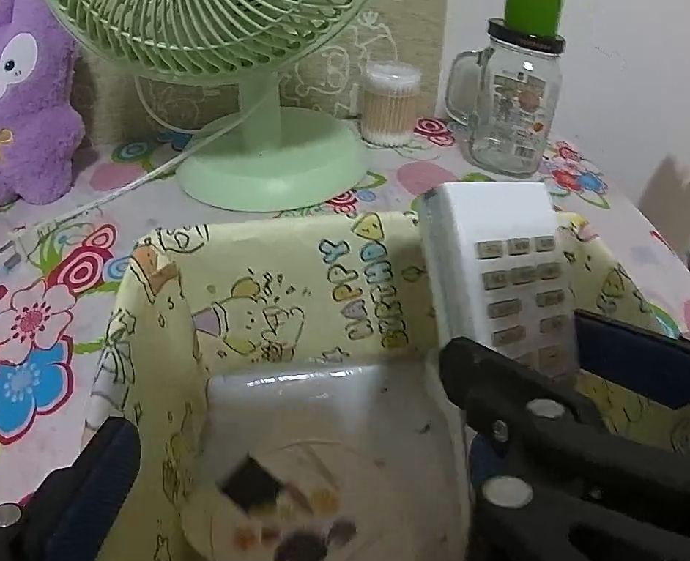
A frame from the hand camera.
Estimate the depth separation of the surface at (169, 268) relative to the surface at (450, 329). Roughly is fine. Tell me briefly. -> The gap is 0.03 metres.
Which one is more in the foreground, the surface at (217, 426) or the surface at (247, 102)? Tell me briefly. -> The surface at (217, 426), by the look of it.
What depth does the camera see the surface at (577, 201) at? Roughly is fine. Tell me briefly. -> The depth is 0.39 metres.
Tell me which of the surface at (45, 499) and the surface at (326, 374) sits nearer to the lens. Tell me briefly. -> the surface at (45, 499)
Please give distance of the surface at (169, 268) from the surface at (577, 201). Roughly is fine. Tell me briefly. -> Close to 0.38 metres.
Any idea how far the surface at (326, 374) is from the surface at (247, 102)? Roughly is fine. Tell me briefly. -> Estimated: 0.24 metres.
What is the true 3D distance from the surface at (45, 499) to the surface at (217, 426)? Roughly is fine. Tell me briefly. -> Straight line: 0.14 metres.
